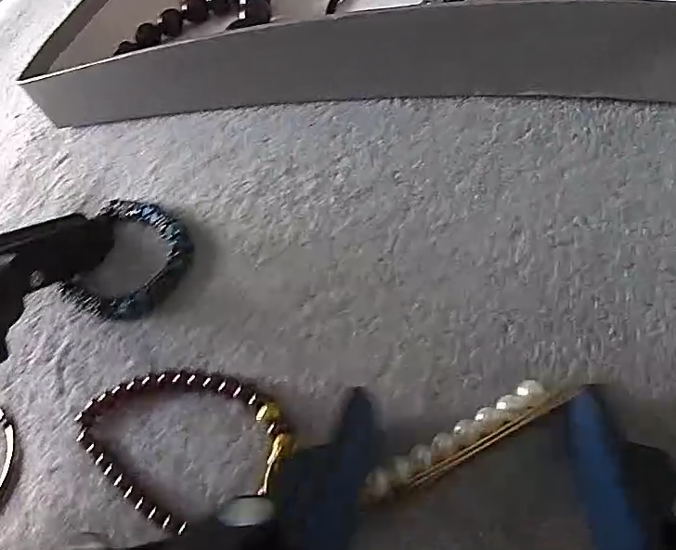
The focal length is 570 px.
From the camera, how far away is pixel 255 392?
0.476 feet

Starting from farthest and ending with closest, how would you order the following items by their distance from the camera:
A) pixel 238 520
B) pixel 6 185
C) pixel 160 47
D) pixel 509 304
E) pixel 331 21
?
pixel 6 185 > pixel 160 47 > pixel 331 21 > pixel 509 304 > pixel 238 520

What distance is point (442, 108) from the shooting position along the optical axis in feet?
0.57

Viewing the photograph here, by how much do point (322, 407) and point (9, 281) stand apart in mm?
102

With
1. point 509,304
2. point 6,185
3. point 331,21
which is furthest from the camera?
point 6,185

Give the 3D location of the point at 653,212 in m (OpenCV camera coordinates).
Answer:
(0.079, -0.016, 0.128)

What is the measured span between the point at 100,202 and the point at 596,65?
0.616 feet

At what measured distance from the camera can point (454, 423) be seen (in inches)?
4.81

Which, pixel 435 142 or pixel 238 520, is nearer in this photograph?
pixel 238 520

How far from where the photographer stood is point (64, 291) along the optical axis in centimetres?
19.8

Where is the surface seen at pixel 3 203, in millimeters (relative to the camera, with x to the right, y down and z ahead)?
(-177, -35, 260)

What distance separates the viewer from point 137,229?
0.653ft

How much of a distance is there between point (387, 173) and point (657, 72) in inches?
3.30

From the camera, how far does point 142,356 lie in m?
0.17

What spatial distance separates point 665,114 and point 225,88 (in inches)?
5.92

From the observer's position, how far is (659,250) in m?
0.12

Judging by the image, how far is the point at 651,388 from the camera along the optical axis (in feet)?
0.35

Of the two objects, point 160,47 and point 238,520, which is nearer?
point 238,520

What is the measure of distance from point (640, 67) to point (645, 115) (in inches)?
0.63

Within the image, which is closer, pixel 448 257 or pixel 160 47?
pixel 448 257

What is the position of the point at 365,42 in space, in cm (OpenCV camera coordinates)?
(0.6, -6.9, 16.1)

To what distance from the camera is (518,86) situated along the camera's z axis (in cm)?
15.9

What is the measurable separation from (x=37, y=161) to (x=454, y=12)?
22.6cm
